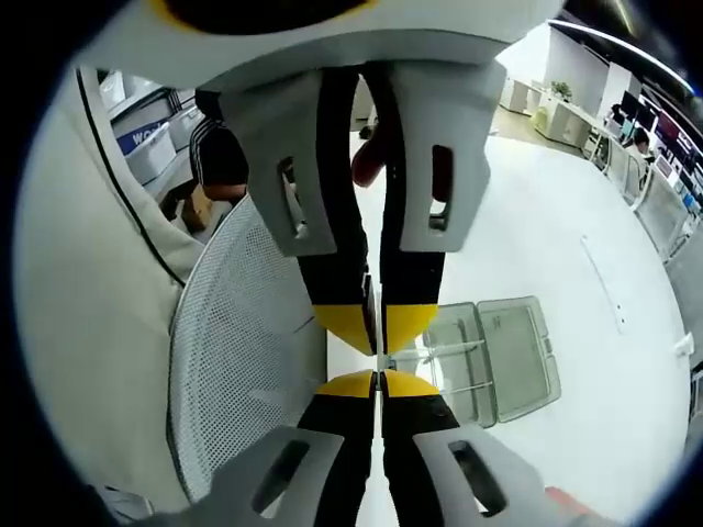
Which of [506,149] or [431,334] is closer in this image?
[431,334]

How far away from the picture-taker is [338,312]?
3.63 inches

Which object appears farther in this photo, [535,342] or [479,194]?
[535,342]

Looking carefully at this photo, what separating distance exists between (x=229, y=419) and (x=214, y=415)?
0.018 metres

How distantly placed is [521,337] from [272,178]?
343 millimetres

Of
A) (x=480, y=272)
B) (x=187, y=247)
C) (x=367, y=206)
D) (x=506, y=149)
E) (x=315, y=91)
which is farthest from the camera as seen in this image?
(x=506, y=149)

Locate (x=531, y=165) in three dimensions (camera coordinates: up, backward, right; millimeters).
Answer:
(327, -559, 520)

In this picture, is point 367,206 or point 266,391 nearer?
point 266,391

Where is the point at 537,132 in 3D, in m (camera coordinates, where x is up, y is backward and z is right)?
(2.237, -2.595, 2.794)

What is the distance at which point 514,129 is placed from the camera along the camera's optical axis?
2.516 metres

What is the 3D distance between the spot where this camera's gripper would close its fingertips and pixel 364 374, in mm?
36

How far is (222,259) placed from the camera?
0.728ft

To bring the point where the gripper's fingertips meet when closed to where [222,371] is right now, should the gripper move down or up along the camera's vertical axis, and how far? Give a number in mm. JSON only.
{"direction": "down", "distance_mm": 55}

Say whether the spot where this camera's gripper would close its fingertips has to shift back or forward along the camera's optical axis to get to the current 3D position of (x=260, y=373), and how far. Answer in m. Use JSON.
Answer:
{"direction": "forward", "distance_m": 0.106}

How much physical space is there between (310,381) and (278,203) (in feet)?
0.920

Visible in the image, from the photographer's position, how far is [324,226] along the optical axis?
6.9cm

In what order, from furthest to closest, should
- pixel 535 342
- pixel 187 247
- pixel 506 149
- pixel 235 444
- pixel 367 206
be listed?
pixel 506 149 → pixel 367 206 → pixel 535 342 → pixel 187 247 → pixel 235 444

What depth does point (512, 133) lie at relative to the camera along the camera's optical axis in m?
2.392

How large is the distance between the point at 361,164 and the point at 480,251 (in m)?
0.343

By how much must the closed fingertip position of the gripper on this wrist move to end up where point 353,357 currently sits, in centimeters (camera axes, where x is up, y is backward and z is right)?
(-6.4, -16.2, -3.3)

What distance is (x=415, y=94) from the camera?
0.148 feet

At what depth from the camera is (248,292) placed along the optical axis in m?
0.252

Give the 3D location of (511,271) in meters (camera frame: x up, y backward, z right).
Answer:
(-0.009, -0.350, 0.246)

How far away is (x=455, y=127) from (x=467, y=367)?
29.9 cm

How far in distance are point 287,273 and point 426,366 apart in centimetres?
22.7

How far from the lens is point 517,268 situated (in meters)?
0.352

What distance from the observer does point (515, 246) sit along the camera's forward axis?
38.0 cm
